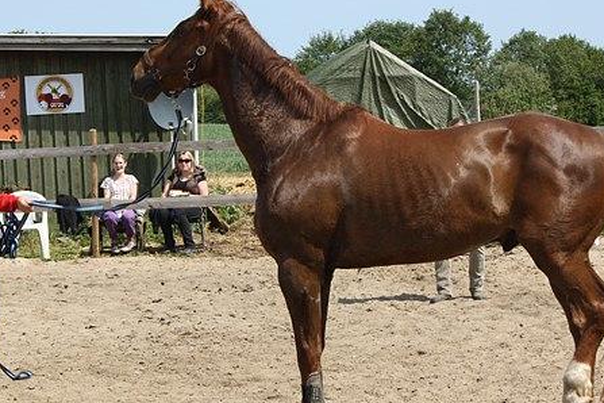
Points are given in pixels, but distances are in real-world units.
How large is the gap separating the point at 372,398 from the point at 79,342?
300cm

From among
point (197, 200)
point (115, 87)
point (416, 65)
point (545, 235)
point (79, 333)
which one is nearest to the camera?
point (545, 235)

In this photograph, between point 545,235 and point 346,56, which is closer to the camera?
point 545,235

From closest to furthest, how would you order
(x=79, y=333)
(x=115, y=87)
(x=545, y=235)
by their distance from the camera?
(x=545, y=235), (x=79, y=333), (x=115, y=87)

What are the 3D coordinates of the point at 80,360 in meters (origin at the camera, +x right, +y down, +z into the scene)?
(-1.68, 1.20, 8.54)

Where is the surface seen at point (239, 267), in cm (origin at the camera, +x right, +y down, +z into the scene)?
(-69, 72, 1253)

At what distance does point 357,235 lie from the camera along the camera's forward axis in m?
6.10

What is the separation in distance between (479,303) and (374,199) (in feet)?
14.1

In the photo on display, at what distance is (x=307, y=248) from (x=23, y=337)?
4.13 metres

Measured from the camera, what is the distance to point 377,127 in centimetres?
625

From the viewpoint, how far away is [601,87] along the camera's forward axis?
1918 inches

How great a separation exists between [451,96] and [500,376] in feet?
31.5

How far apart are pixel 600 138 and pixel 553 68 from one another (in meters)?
51.3

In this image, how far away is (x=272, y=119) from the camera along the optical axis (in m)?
6.31

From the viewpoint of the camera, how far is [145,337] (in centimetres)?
925

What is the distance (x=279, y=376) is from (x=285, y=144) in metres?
2.19

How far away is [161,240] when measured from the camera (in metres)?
15.5

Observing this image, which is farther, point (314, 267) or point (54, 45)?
point (54, 45)

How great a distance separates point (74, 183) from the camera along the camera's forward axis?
17.1 metres

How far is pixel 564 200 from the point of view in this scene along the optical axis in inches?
235

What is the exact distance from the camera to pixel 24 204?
6.00 metres

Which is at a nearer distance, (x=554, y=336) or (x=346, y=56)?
(x=554, y=336)

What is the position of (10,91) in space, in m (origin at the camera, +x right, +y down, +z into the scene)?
(-4.33, -1.63, 16.81)
